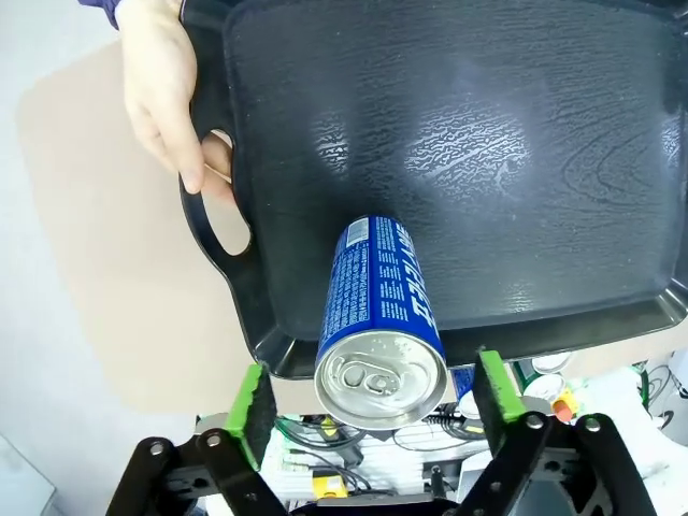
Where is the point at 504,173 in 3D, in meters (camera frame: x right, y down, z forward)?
(0.111, -0.061, 0.247)

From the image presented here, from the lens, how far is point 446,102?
0.231 meters

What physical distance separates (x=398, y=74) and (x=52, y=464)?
4.031 metres

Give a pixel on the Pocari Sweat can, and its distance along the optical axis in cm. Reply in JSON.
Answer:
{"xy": [376, 312], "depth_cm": 14.2}

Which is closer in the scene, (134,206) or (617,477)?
(617,477)

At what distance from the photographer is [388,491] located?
0.884m

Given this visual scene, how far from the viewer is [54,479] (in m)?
2.643

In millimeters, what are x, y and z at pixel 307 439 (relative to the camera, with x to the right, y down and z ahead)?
(-77, 389, 797)

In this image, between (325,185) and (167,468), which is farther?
(325,185)

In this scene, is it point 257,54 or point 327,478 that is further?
point 327,478

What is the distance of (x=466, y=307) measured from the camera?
282 mm

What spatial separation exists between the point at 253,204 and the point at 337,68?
0.357 feet

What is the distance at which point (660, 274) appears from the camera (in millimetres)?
276

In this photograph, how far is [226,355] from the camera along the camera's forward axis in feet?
1.824

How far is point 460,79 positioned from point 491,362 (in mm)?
185

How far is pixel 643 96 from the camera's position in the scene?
0.216m

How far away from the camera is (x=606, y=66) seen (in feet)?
0.689

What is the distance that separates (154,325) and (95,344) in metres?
0.154
